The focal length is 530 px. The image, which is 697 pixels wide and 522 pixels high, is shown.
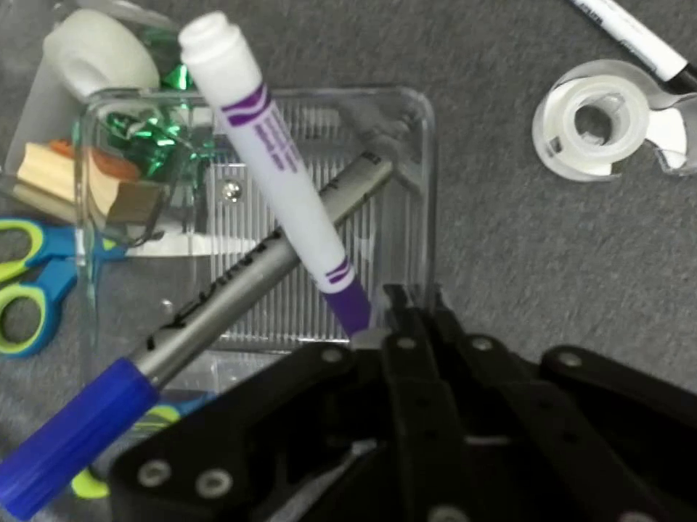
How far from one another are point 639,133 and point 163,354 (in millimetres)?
243

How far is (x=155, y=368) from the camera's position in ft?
0.51

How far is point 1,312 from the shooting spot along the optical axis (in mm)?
310

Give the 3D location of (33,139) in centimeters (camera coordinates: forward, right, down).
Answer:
(26.0, -15.8, -6.1)

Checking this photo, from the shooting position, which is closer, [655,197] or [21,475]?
[21,475]

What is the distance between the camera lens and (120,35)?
0.794ft

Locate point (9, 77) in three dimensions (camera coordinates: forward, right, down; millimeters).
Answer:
(251, -164, -89)

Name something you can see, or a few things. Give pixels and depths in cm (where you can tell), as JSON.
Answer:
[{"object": "clear bowl", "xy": [432, 181]}, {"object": "markers", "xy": [285, 181], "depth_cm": 13.9}]

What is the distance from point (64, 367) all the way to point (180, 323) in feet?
0.63

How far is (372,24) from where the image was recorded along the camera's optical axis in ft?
0.97

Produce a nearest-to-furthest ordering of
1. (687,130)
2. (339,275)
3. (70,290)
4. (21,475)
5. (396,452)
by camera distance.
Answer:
(396,452), (21,475), (339,275), (687,130), (70,290)

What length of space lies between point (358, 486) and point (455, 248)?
0.727 feet

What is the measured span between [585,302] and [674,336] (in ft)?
0.16

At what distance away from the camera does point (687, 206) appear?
0.946ft

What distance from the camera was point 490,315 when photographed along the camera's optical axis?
0.29 m

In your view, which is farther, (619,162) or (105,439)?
(619,162)

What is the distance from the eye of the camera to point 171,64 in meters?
0.27

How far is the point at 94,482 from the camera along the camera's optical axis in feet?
0.98
